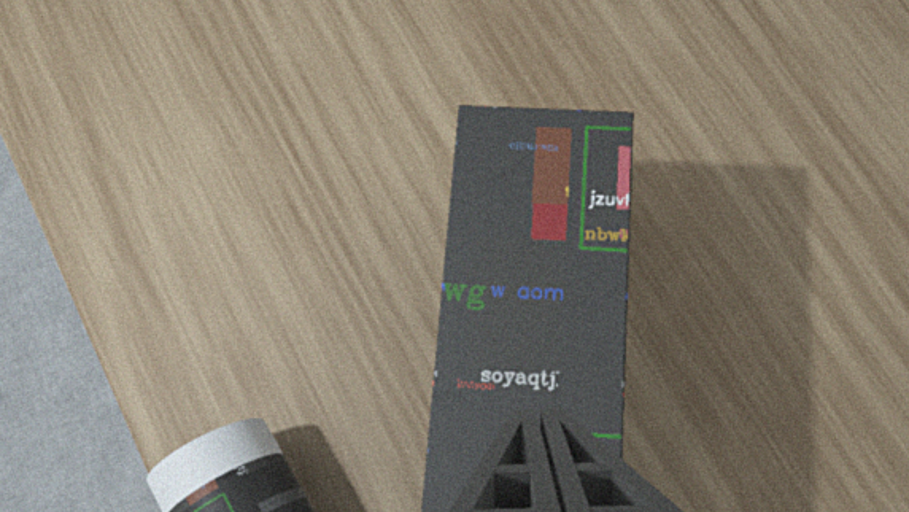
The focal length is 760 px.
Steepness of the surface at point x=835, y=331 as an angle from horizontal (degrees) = 0
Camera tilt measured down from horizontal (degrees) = 72
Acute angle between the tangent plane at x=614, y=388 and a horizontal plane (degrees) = 2
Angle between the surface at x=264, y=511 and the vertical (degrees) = 53
